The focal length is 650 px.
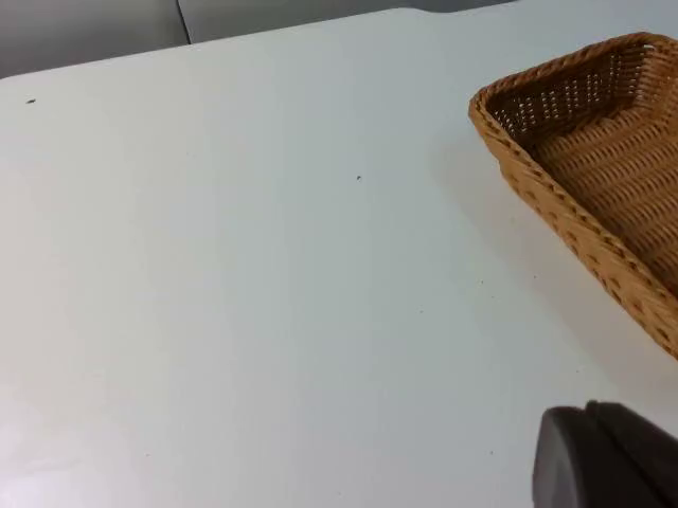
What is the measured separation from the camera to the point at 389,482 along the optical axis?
40.0 cm

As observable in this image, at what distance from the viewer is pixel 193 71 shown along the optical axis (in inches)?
27.35

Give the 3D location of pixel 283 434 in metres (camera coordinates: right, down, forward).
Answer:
(-0.039, 0.110, 0.425)

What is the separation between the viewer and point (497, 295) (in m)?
0.47

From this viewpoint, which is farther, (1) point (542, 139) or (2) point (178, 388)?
(1) point (542, 139)

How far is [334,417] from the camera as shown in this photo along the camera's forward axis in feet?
1.41

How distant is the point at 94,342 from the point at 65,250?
104 millimetres

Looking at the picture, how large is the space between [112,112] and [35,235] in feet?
0.55

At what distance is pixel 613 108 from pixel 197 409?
424 mm

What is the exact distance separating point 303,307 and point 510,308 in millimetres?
150

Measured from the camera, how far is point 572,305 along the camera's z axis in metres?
0.46

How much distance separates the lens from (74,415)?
1.472ft

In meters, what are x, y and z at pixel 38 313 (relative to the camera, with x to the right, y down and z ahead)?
(-0.234, 0.037, 0.504)

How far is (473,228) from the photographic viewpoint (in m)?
0.52

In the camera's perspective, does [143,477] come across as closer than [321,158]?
Yes

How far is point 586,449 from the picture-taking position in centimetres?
9.8

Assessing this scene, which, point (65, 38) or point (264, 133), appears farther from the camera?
point (65, 38)
